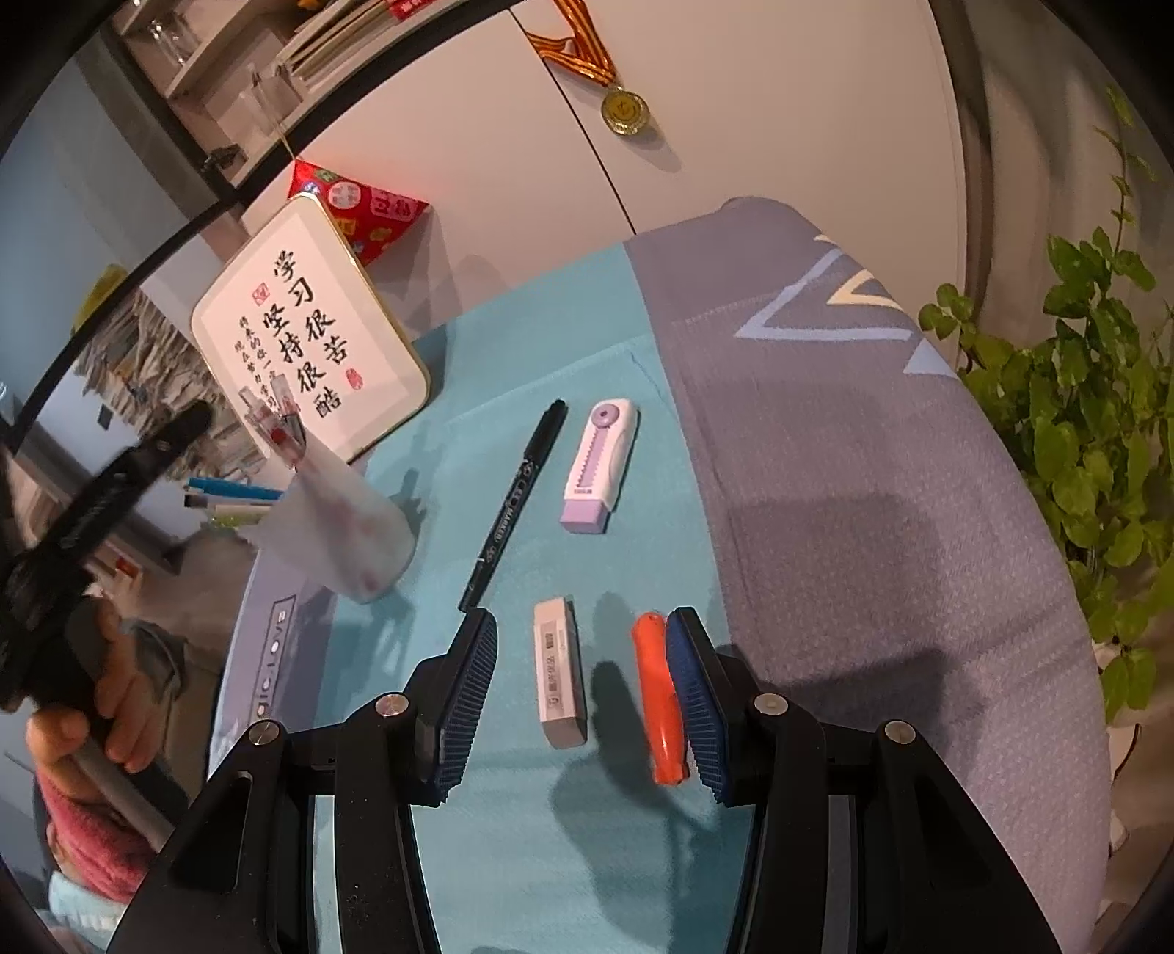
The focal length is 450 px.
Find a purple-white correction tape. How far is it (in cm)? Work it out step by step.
Location: (599, 467)
Edge pixels: (575, 457), (623, 472)
Size in the image = sqrt((623 - 575)**2 + (472 - 457)**2) = 50 px
Real size ~ 2.6 cm
Distance from the camera = focal length * real size / size in the image = 450 * 2.6 / 50 = 23.4 cm
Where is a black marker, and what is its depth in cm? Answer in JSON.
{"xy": [514, 503], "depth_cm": 24.7}
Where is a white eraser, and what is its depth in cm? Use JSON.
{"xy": [562, 672], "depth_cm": 17.4}
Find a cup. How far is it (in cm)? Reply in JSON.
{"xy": [353, 522], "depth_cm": 23.3}
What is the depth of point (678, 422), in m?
0.23
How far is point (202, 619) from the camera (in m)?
1.57
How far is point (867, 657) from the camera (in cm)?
13.2
